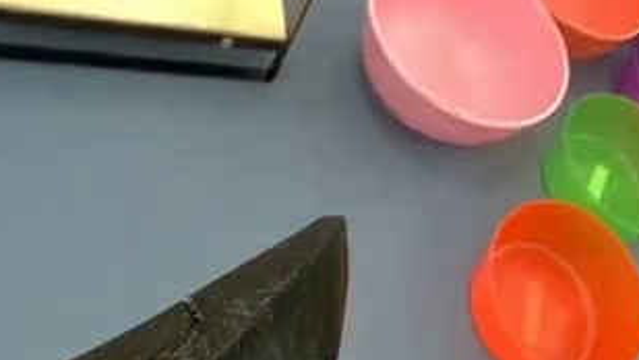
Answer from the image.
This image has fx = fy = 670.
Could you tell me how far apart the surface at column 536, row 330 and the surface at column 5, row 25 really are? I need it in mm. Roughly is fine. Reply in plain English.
~352 mm
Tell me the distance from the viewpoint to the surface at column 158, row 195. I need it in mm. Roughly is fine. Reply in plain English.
I'd estimate 383 mm.
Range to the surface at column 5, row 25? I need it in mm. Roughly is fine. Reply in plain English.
381 mm or so.
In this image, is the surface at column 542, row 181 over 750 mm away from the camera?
No
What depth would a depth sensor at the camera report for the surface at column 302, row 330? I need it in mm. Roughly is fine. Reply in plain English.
The depth is 86 mm.
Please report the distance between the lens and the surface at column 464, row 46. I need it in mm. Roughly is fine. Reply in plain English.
Approximately 487 mm.
